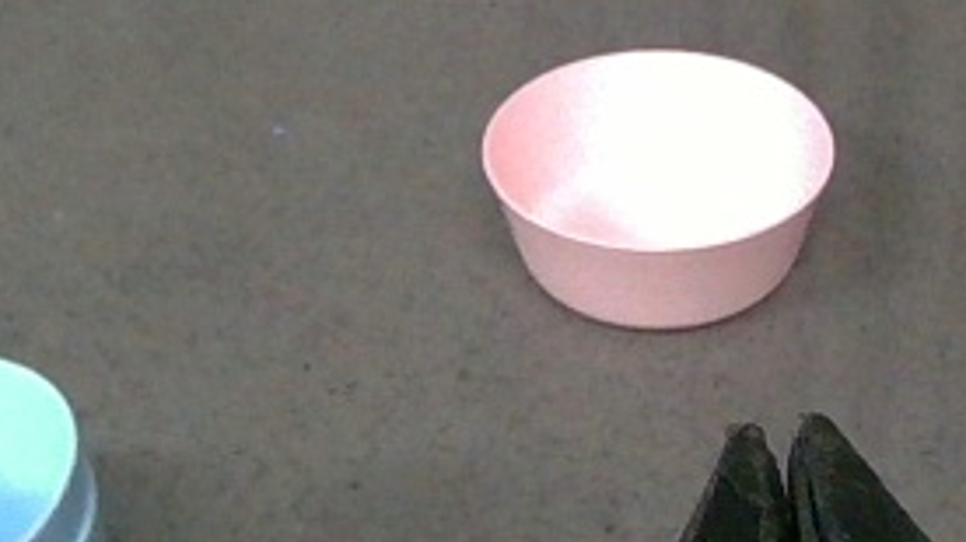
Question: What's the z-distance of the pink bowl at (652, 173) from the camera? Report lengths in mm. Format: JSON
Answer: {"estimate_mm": 528}

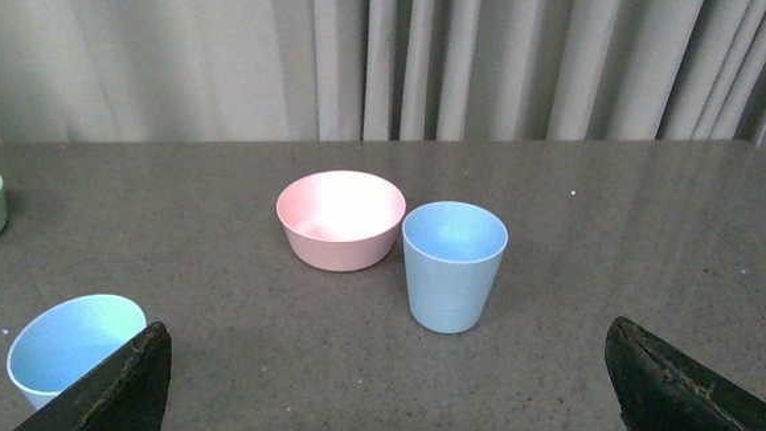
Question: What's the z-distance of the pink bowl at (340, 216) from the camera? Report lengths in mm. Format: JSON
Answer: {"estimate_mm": 542}

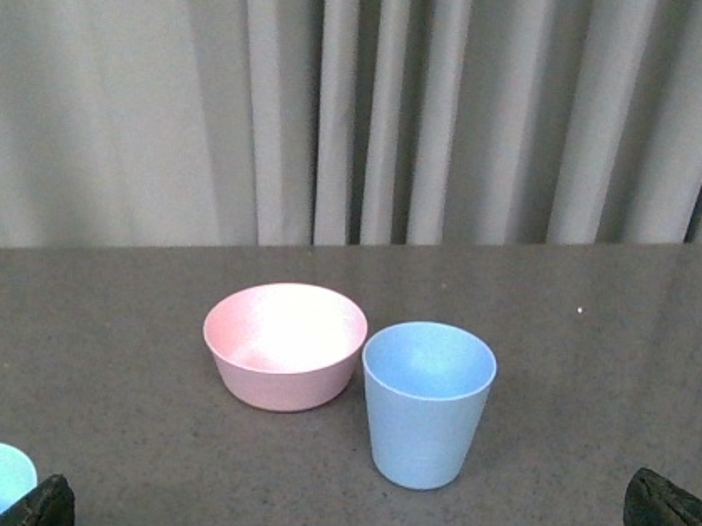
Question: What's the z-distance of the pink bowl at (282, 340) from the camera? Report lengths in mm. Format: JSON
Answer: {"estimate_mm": 541}

